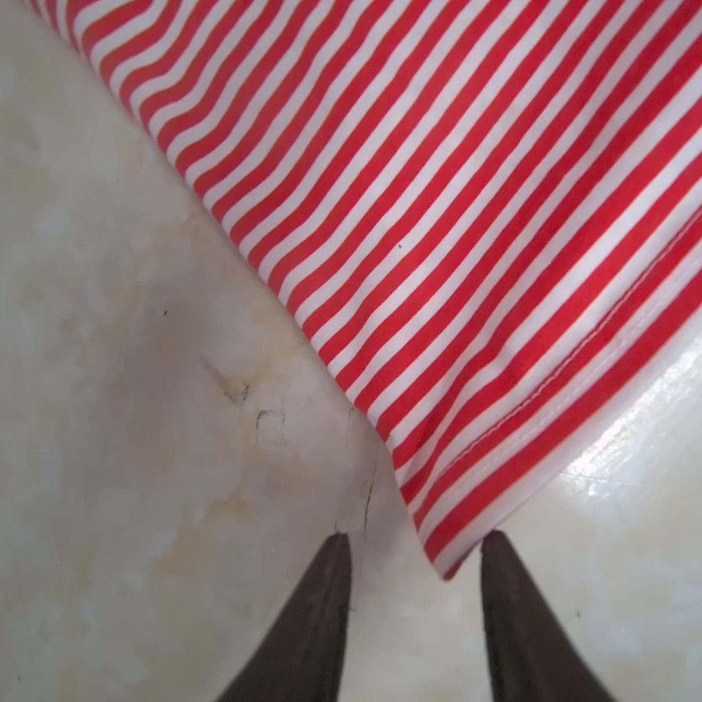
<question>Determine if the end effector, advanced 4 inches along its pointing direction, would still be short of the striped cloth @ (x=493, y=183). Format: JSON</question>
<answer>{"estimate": false}</answer>
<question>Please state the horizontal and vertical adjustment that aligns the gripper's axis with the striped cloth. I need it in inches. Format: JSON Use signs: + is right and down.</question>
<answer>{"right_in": 1.0, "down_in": -2.9}</answer>
